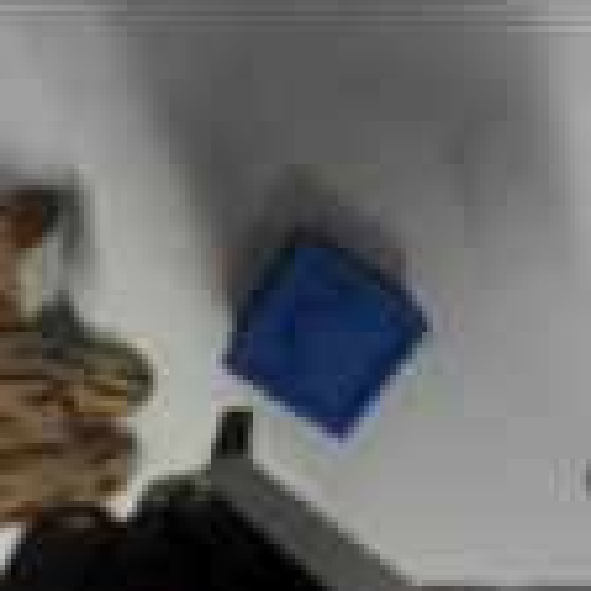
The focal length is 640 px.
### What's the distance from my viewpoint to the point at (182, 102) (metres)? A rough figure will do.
I'd estimate 0.26m.

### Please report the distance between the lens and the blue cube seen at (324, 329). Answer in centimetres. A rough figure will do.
That's 23cm.

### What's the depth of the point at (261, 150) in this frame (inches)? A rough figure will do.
Roughly 10in from the viewpoint.

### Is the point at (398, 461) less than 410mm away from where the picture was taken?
Yes.

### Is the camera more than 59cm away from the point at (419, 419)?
No.

